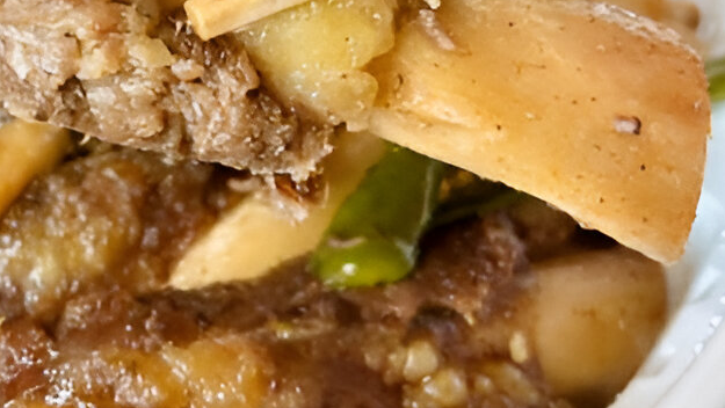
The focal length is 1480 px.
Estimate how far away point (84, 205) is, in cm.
20.0
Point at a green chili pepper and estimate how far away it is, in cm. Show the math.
Position in the image: (379, 221)
Edges: (334, 286), (428, 157)
Span in pixels = √((428 - 334)² + (286 - 157)²) = 160 px
Actual span ≈ 2.1 cm
Distance = focal length × actual span / span in pixels = 1480 × 2.1 / 160 = 19.4 cm
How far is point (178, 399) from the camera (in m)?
0.18
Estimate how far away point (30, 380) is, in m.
0.19
